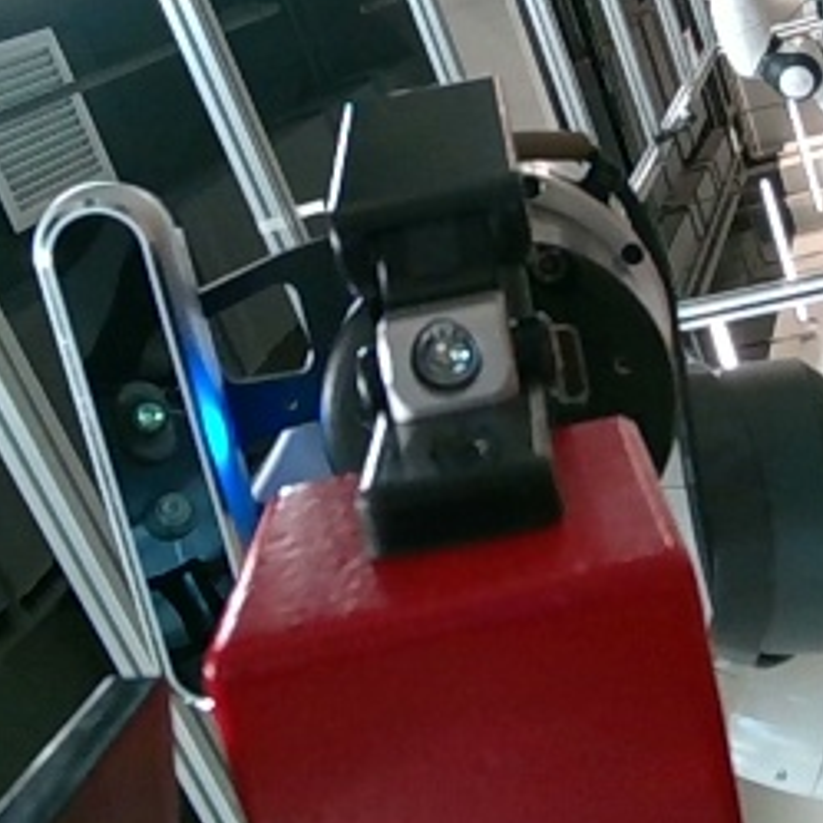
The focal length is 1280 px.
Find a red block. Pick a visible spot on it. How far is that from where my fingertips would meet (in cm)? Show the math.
Where the fingertips would meet: pixel (522, 722), depth ≈ 16.4 cm
Red block: pixel (477, 748), depth ≈ 13.7 cm
Ahead = object depth − fingertip depth = 13.7 − 16.4 = -2.7 cm
Right of the fingertips ≈ -0.3 cm
Down from the fingertips ≈ -0.7 cm
Distance = √(ahead² + right² + down²) = √((-2.7)² + (-0.3)² + (-0.7)²) = 2.8 cm
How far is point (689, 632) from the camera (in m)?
0.14
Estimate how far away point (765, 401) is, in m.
0.45
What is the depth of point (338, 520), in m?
0.16
